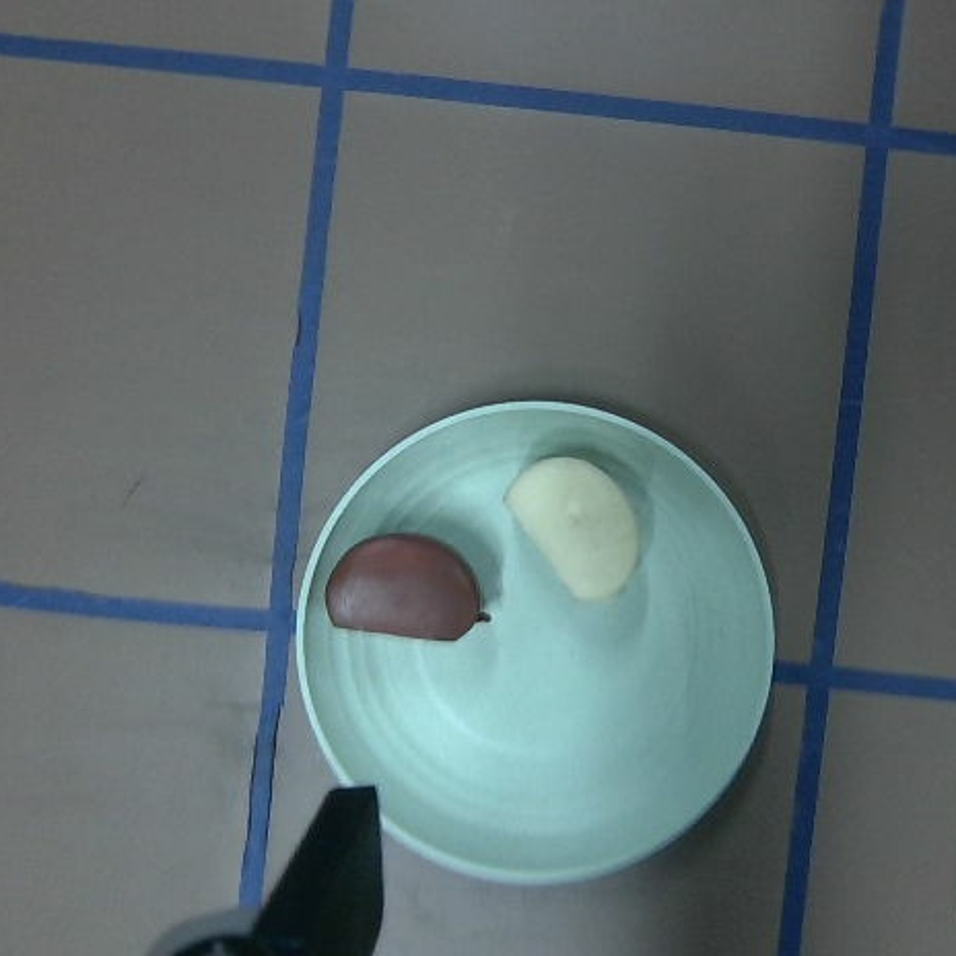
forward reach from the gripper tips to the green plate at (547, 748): 26 centimetres
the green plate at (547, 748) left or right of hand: Left
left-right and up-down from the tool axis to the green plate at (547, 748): 3 centimetres left and 10 centimetres down
